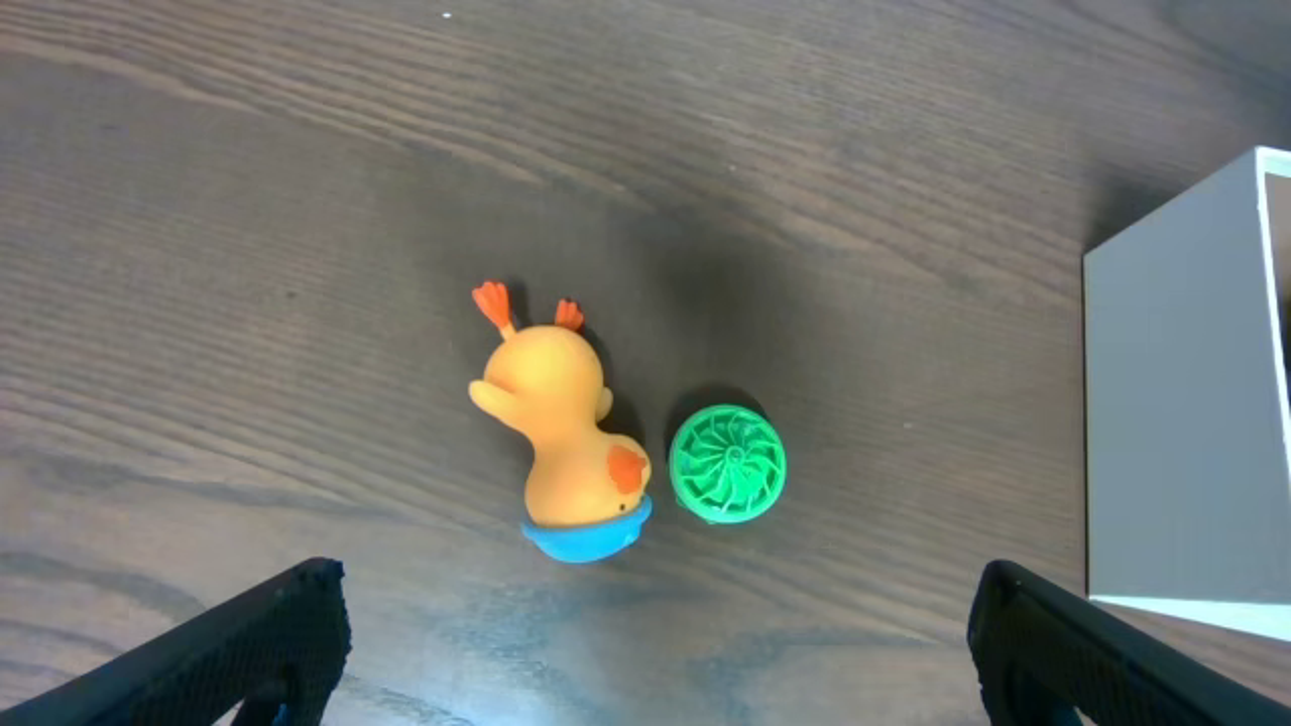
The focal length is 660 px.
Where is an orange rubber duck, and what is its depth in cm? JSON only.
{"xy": [539, 392], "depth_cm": 26.8}
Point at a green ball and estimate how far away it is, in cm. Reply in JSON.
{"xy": [729, 464], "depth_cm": 28.2}
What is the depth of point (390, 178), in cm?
34.1
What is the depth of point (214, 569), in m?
0.277
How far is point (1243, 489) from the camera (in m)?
0.242
